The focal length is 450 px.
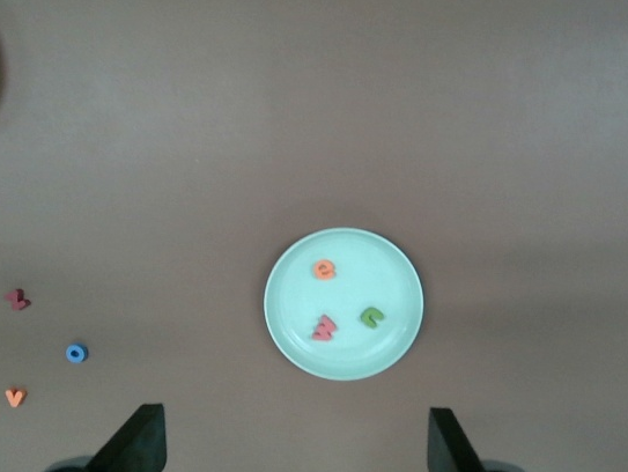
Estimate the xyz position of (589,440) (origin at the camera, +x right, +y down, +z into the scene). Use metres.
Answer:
(0.381, 0.282, 0.590)

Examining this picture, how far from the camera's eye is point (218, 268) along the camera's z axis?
1.901 feet

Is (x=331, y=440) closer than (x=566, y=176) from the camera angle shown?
No

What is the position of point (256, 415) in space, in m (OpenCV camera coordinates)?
(-0.080, 0.249, 0.613)

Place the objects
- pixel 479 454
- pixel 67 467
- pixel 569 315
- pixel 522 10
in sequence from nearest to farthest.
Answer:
pixel 67 467
pixel 522 10
pixel 569 315
pixel 479 454

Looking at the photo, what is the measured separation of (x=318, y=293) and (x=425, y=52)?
31.6cm

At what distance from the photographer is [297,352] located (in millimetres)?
582

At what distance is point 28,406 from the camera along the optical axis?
2.060ft

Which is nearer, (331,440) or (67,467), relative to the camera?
(67,467)

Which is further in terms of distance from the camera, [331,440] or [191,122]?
[331,440]

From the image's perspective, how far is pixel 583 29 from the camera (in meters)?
0.51

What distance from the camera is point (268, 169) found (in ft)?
1.82

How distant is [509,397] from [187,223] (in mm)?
484

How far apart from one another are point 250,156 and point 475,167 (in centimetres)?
27.4

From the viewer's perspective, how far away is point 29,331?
1.996 feet

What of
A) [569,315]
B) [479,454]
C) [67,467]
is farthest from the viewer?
[479,454]

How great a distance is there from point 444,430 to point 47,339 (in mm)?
632

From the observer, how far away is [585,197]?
53.8 centimetres

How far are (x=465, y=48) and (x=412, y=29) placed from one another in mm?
65

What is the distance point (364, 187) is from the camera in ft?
1.81

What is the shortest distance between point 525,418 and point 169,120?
0.61 meters

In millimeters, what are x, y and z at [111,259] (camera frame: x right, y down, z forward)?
(-261, 31, 585)

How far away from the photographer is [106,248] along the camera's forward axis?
1.911 feet
